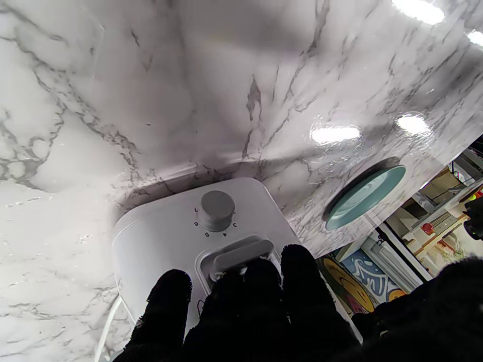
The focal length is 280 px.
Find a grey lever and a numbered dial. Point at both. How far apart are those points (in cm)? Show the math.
Grey lever: at (241, 254), depth ≈ 18.4 cm
Numbered dial: at (217, 210), depth ≈ 19.2 cm
Difference across the image ≈ 3.3 cm
Depth difference = 19.2 - 18.4 = 0.8 cm
Total distance = sqrt(difference across the image^2 + depth difference^2) = sqrt(3.3^2 + 0.8^2) = 3.4 cm
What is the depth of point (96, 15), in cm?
11.6
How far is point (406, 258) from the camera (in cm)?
131.6
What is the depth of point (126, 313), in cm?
37.7
